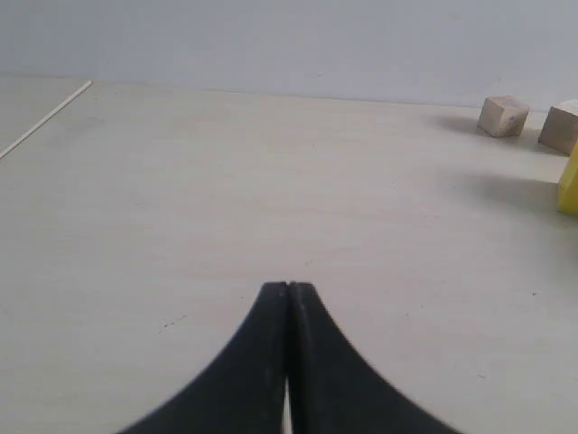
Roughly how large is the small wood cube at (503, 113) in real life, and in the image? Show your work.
Real span ≈ 5.6 cm
Endpoints: (495, 137), (510, 96)
Span in pixels = √((510 - 495)² + (137 - 96)²) = 44 px
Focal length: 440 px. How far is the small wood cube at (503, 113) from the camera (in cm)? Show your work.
Distance from the camera = focal length × real span / span in pixels = 440 × 5.6 / 44 = 56.0 cm
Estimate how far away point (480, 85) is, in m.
0.641
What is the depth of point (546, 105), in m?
0.649
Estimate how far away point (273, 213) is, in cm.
43.1
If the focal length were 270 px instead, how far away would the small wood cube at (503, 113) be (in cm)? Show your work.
Distance from the camera = focal length × real span / span in pixels = 270 × 5.6 / 44 = 34.4 cm
